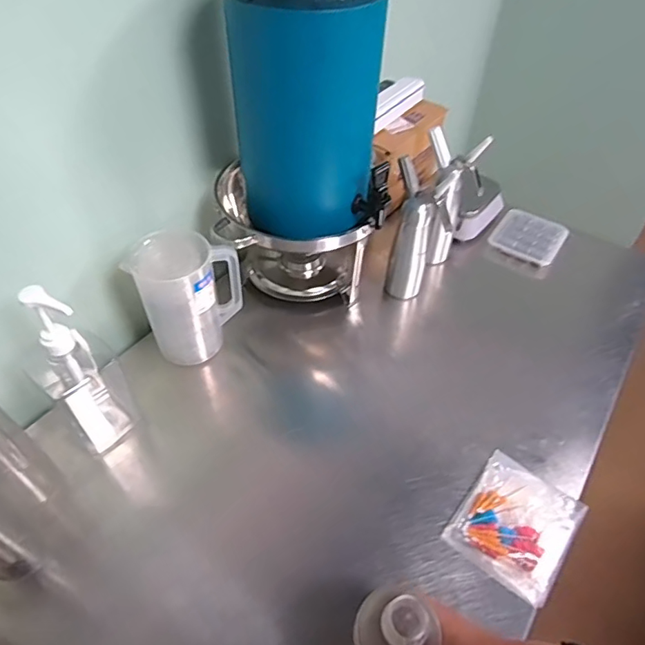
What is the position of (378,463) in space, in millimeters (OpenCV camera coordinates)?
(156, 391, 1393)

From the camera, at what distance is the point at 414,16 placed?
1.88 meters

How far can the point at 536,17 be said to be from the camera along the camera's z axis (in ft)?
7.77

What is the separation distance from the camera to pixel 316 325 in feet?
3.80

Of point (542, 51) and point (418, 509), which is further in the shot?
point (542, 51)

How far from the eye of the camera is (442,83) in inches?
83.10

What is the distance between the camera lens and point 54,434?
2.954ft

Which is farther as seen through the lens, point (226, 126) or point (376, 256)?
point (376, 256)

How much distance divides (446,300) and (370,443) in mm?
451

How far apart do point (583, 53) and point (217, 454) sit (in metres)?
2.43

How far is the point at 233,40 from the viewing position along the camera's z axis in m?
0.75

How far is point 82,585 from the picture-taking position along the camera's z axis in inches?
32.95

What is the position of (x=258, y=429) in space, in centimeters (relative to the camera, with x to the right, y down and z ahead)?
(-16.9, 28.2, 132.8)

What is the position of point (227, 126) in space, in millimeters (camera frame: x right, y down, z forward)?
(-190, -391, 1004)

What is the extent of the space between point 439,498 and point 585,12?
2401 mm

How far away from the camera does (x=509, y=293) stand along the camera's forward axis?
1275mm

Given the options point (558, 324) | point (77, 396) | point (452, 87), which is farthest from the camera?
point (452, 87)

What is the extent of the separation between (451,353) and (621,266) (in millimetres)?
455

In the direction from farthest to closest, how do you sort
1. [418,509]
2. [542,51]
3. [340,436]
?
[542,51] → [340,436] → [418,509]

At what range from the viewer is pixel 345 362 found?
49.74 inches

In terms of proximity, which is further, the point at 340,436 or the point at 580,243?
the point at 340,436

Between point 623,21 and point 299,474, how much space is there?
2.32 meters

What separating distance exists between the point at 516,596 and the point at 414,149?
3.263 ft
